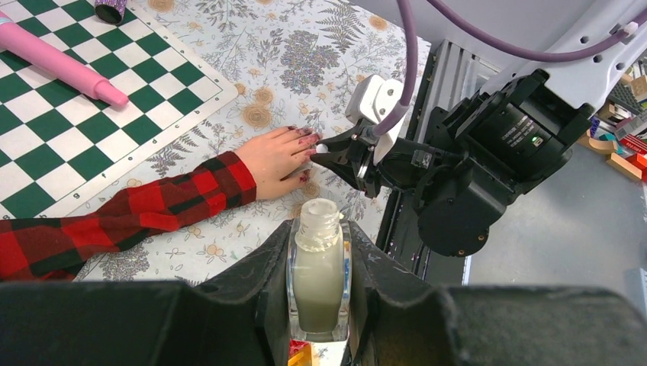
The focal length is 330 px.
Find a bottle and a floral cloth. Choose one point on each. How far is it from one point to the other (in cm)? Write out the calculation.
Bottle: at (320, 238), depth ≈ 10.5 cm
Floral cloth: at (295, 49), depth ≈ 58.6 cm
Gap in the image plane ≈ 26.8 cm
Depth gap = 58.6 - 10.5 = 48.1 cm
Total distance = √(gap in the image plane² + depth gap²) = √(26.8² + 48.1²) = 55.1 cm
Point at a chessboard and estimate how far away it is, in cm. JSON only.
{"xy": [75, 142], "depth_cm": 40.9}
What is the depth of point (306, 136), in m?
0.484
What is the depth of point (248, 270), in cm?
9.0
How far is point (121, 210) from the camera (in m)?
0.355
